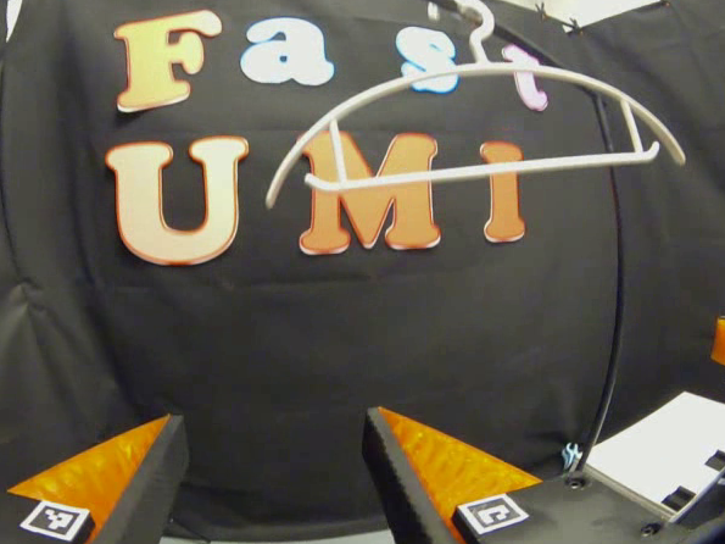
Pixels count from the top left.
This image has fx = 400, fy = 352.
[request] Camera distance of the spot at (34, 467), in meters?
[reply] 0.536 m
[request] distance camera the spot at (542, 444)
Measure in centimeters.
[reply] 121.6 cm
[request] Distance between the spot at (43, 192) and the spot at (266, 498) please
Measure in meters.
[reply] 1.154 m
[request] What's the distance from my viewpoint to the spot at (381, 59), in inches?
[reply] 32.4 in
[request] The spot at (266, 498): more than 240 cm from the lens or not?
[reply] nope
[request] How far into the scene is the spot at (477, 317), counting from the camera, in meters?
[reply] 0.990 m
